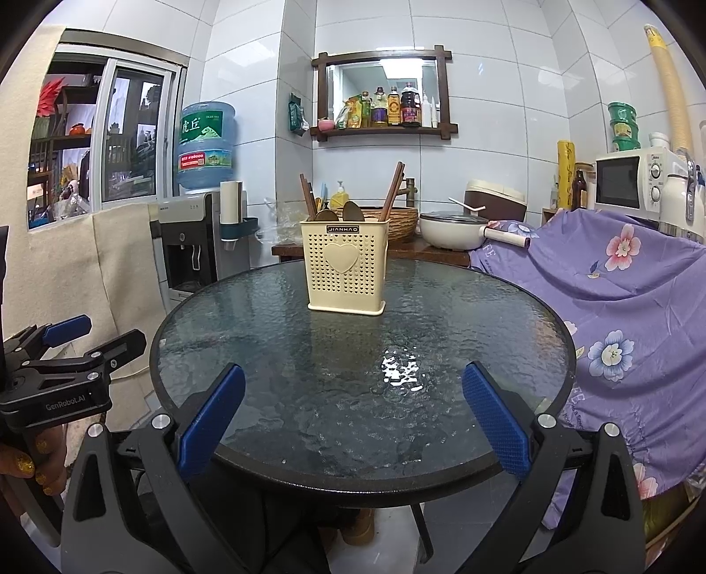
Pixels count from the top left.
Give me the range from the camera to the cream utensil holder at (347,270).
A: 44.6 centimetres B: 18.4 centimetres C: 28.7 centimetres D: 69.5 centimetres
A: 44.6 centimetres
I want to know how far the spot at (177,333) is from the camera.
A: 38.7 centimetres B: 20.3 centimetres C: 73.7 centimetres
A: 38.7 centimetres
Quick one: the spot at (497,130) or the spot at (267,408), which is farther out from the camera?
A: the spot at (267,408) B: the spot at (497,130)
B: the spot at (497,130)
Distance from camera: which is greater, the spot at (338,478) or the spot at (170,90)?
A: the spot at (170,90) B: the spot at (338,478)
A: the spot at (170,90)
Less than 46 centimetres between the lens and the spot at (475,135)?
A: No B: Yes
A: No
